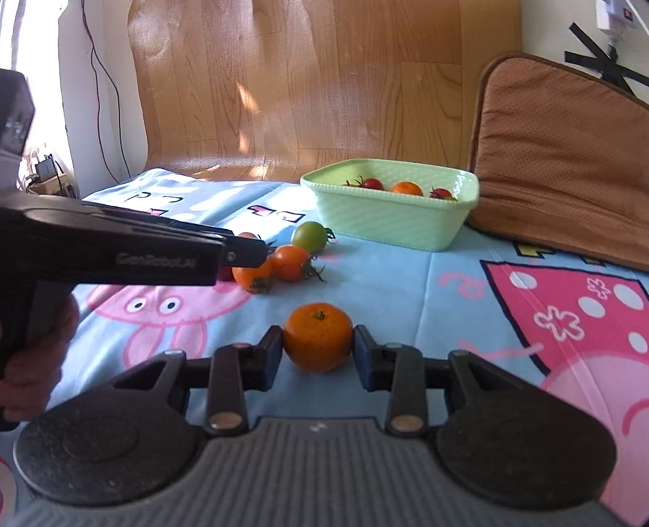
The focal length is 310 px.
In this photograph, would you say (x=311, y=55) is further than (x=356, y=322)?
Yes

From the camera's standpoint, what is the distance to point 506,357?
15.3cm

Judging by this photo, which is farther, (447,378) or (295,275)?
(295,275)

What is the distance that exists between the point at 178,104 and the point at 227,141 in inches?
6.20

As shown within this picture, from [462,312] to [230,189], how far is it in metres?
0.393

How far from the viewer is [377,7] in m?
0.312

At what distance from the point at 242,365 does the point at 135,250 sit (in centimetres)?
5.4

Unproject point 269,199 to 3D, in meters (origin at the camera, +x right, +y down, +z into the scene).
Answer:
(-0.074, -0.086, 0.404)

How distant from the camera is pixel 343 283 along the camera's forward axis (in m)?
0.230

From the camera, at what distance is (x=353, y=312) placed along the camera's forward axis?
200 millimetres

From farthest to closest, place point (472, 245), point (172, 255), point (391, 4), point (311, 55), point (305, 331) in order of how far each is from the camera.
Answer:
point (311, 55) → point (391, 4) → point (472, 245) → point (305, 331) → point (172, 255)

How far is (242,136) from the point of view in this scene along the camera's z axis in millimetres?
526

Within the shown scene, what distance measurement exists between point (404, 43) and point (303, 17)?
161 millimetres

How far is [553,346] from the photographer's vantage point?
0.153m

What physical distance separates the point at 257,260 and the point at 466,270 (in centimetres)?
16.9

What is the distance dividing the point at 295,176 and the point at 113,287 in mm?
350

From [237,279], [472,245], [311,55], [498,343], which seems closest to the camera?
[498,343]

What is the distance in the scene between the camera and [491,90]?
1.058 ft

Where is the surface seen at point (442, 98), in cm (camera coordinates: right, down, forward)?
(17.0, -23.5, 37.1)

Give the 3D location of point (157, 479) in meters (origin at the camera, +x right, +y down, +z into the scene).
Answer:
(-0.028, 0.037, 0.037)

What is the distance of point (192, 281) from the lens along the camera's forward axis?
0.389 ft

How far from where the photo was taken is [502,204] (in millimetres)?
366

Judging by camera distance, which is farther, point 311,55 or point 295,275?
point 311,55
